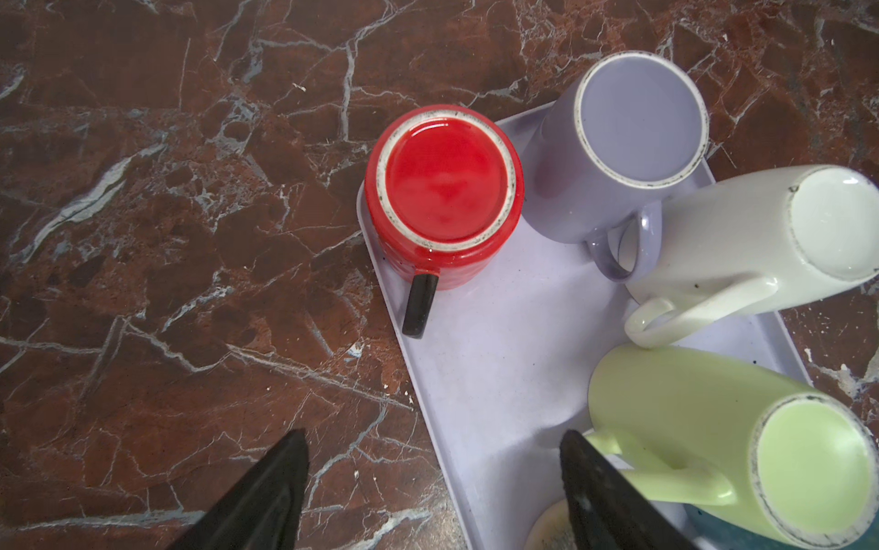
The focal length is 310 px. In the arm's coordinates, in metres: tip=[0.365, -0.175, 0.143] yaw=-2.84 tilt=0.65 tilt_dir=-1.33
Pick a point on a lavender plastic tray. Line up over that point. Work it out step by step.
Lavender plastic tray: pixel (499, 333)
Spot straight below the gripper: (427, 384)
Gap right in the image ≈ 0.053 m
Gap up in the image ≈ 0.034 m
Image right, in the arm's axes = (cos(yaw), sin(yaw)) = (cos(-2.84), sin(-2.84)) = (-0.955, -0.297)
Image up, in the arm's axes = (-sin(yaw), cos(yaw)) = (0.297, -0.955)
Move = gap right × image right + gap up × image up = 0.053 × (-0.955, -0.297) + 0.034 × (0.297, -0.955) = (-0.041, -0.048) m
Goal = tip + move = (0.365, -0.175) + (-0.041, -0.048) = (0.324, -0.223) m
Distance to move = √((-0.041)² + (-0.048)²) = 0.063 m
Lined up before moving (within 0.02 m)? 0.063 ≥ 0.02, so no
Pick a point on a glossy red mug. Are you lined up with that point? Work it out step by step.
Glossy red mug: pixel (447, 190)
Spot straight below the gripper: (427, 384)
Gap right in the image ≈ 0.009 m
Gap up in the image ≈ 0.100 m
Image right, in the arm's axes = (cos(yaw), sin(yaw)) = (cos(-2.84), sin(-2.84)) = (-0.955, -0.297)
Image up, in the arm's axes = (-sin(yaw), cos(yaw)) = (0.297, -0.955)
Move = gap right × image right + gap up × image up = 0.009 × (-0.955, -0.297) + 0.100 × (0.297, -0.955) = (0.021, -0.098) m
Goal = tip + move = (0.365, -0.175) + (0.021, -0.098) = (0.386, -0.273) m
Distance to move = √(0.021² + (-0.098)²) = 0.100 m
Lined up (within 0.02 m)? 0.100 ≥ 0.02, so no
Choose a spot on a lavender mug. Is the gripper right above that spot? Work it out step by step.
Lavender mug: pixel (633, 123)
Spot straight below the gripper: (427, 384)
Gap right in the image ≈ 0.108 m
Gap up in the image ≈ 0.135 m
Image right, in the arm's axes = (cos(yaw), sin(yaw)) = (cos(-2.84), sin(-2.84)) = (-0.955, -0.297)
Image up, in the arm's axes = (-sin(yaw), cos(yaw)) = (0.297, -0.955)
Move = gap right × image right + gap up × image up = 0.108 × (-0.955, -0.297) + 0.135 × (0.297, -0.955) = (-0.063, -0.161) m
Goal = tip + move = (0.365, -0.175) + (-0.063, -0.161) = (0.302, -0.336) m
Distance to move = √((-0.063)² + (-0.161)²) = 0.173 m
Lined up (within 0.02 m)? 0.173 ≥ 0.02, so no
